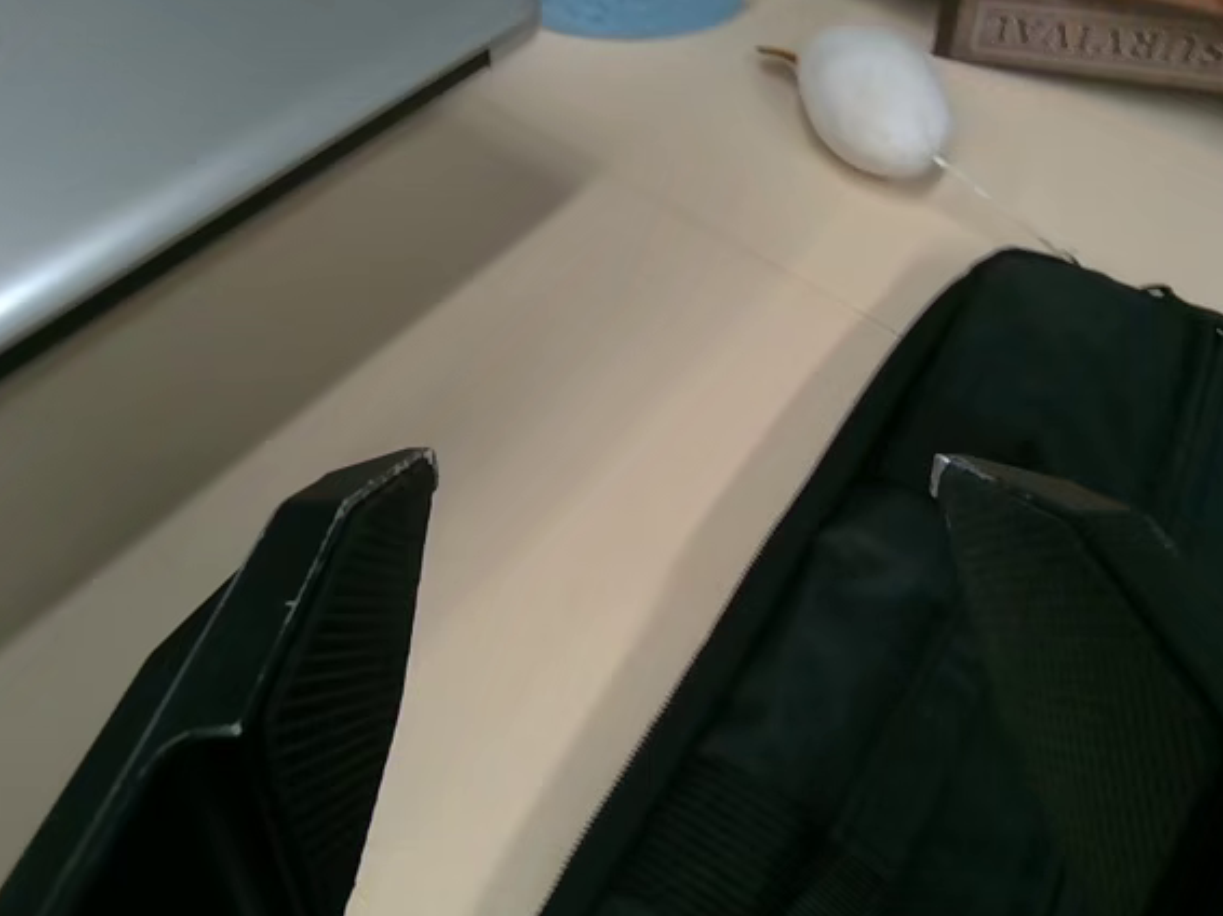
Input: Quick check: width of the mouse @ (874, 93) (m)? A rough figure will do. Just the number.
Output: 0.06
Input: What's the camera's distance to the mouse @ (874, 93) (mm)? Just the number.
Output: 374
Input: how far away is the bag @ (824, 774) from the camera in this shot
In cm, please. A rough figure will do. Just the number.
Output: 20
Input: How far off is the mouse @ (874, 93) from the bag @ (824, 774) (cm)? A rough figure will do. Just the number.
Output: 29
